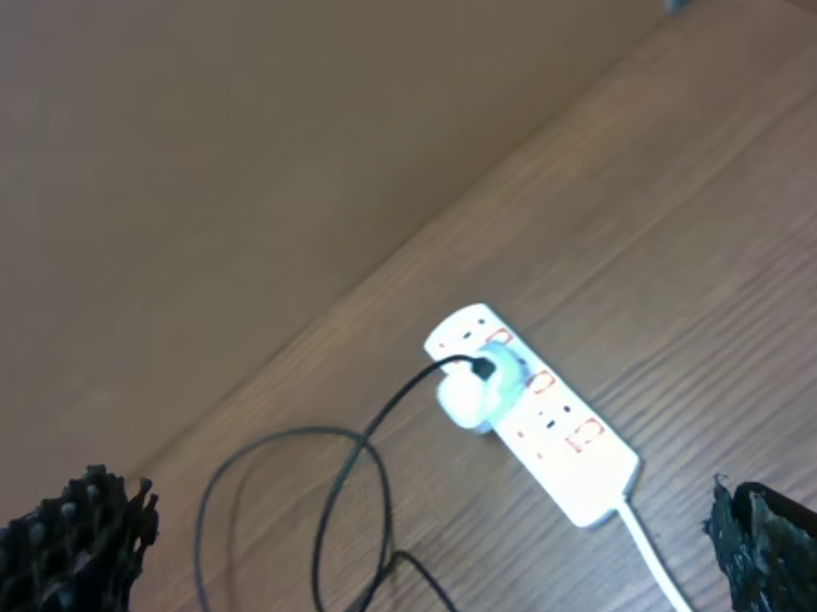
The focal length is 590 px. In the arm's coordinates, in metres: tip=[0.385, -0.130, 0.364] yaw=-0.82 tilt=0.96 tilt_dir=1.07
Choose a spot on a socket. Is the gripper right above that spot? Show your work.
Socket: at (558, 435)
Spot straight below the gripper: (664, 569)
Gap right in the image: about -0.062 m
Gap up in the image: about 0.092 m
Image right, in the arm's axes = (cos(yaw), sin(yaw)) = (cos(-0.82), sin(-0.82)) = (0.682, -0.731)
Image up, in the arm's axes = (-sin(yaw), cos(yaw)) = (0.731, 0.682)
Move = gap right * image right + gap up * image up = -0.062 * (0.682, -0.731) + 0.092 * (0.731, 0.682) = (0.025, 0.108) m
Target = tip + move = (0.385, -0.130) + (0.025, 0.108) = (0.410, -0.022) m
Length of the move = sqrt(0.025^2 + 0.108^2) = 0.111 m
Lined up (within 0.02 m)? 0.111 >= 0.02, so no
